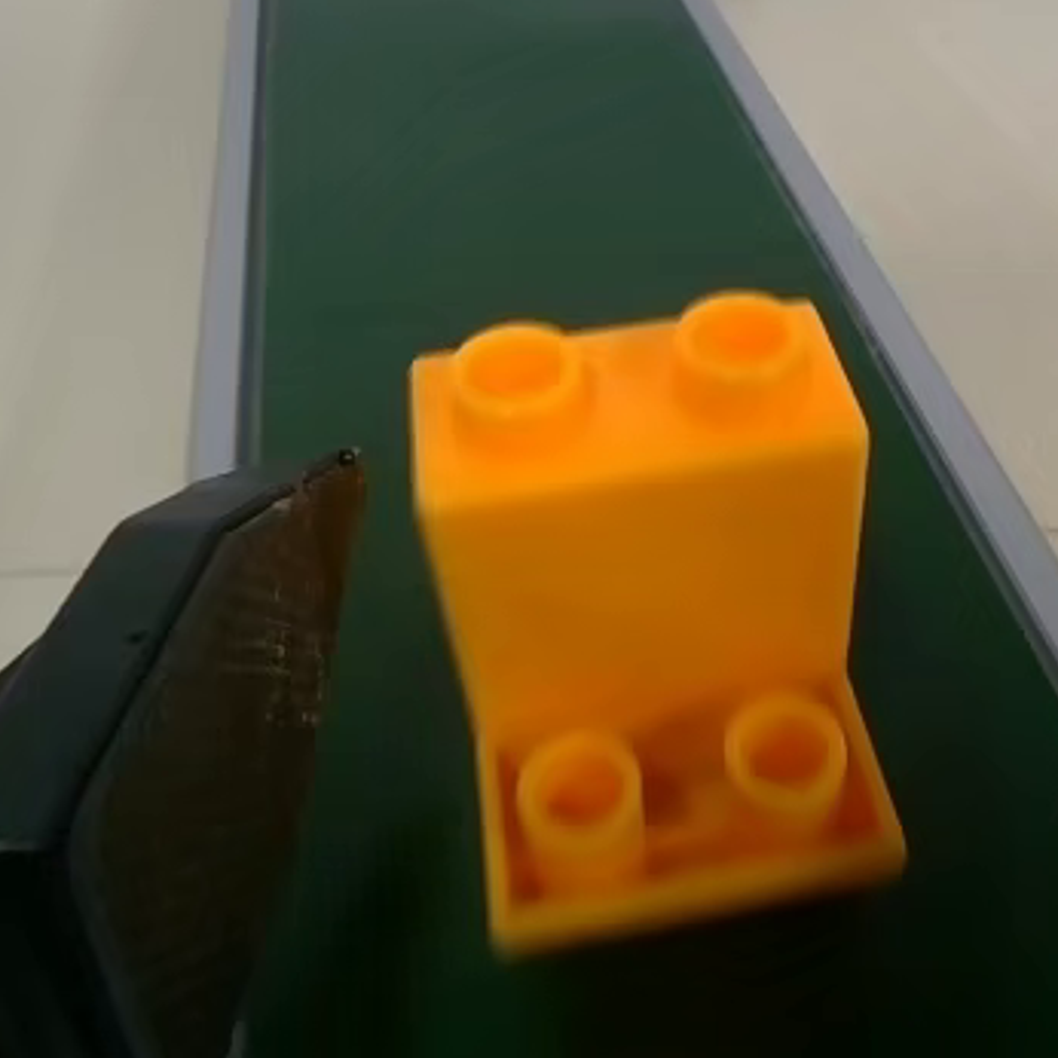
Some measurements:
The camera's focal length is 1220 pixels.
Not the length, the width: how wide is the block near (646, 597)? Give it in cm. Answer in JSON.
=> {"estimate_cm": 3.4}
